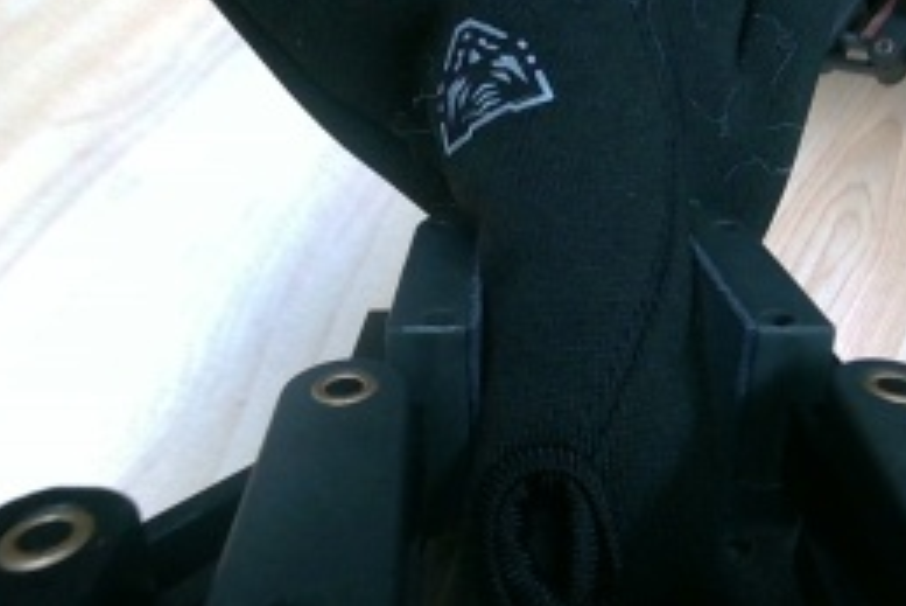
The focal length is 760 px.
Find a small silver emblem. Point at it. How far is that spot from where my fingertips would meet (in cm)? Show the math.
Where the fingertips would meet: pixel (593, 327), depth ≈ 11.2 cm
Small silver emblem: pixel (484, 82), depth ≈ 10.0 cm
Forward = object depth - fingertip depth = 10.0 - 11.2 = -1.2 cm
Right of the fingertips ≈ -1.6 cm
Down from the fingertips ≈ -3.3 cm
Total distance = √(forward² + right² + down²) = √((-1.2)² + (-1.6)² + (-3.3)²) = 3.9 cm
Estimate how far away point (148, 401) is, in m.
0.216
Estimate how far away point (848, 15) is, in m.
0.241
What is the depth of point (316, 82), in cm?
12.0
